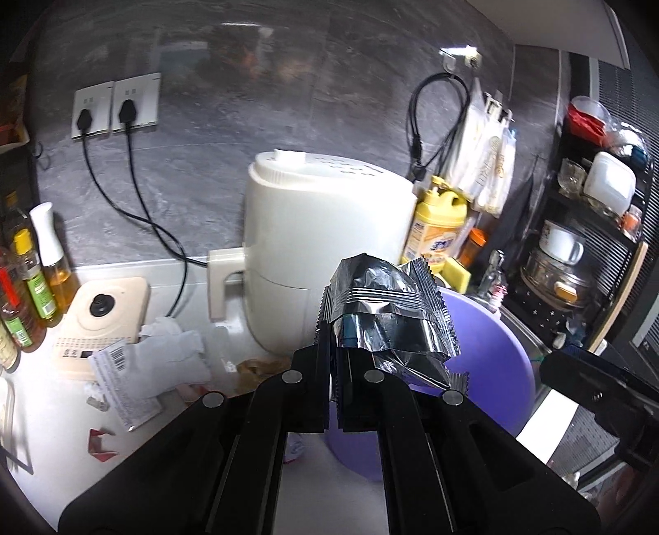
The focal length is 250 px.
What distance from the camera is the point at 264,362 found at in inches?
12.22

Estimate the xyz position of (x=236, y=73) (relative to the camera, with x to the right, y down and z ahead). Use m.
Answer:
(-0.146, -0.301, 0.296)

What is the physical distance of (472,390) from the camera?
8.88 inches

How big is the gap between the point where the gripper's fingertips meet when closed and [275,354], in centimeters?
24.3

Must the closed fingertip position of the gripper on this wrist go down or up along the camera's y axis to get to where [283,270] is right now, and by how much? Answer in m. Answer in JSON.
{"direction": "up", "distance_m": 0.029}

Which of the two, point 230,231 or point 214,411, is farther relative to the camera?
point 230,231

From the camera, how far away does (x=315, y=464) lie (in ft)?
0.711

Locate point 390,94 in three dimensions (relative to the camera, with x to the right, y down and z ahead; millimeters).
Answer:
(121, -334, 406)

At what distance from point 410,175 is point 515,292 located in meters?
0.418

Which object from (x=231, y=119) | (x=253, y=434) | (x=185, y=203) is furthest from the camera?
(x=185, y=203)

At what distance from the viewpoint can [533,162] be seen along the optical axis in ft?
1.599

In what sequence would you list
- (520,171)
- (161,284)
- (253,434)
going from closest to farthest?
(253,434), (161,284), (520,171)

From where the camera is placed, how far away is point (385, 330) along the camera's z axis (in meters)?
0.104

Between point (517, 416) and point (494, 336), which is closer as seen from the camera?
point (517, 416)

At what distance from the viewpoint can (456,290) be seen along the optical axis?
571 millimetres

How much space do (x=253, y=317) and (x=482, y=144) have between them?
1.934ft

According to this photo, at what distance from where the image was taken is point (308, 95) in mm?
362

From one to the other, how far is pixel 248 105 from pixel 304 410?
420 millimetres

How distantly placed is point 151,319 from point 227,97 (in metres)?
0.382

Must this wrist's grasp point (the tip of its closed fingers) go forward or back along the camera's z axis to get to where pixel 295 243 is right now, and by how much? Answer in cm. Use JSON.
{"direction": "forward", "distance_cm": 12.1}

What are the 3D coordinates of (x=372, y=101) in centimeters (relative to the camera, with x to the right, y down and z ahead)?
(8.4, -30.9, 40.6)

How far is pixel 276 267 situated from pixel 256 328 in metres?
0.123

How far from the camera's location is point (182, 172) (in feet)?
1.148

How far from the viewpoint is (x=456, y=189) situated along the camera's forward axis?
20.20 inches

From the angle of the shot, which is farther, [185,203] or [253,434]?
[185,203]

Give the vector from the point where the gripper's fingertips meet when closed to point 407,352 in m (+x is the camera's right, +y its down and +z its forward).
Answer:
(0.036, 0.005, -0.024)

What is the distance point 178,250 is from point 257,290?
0.231 meters
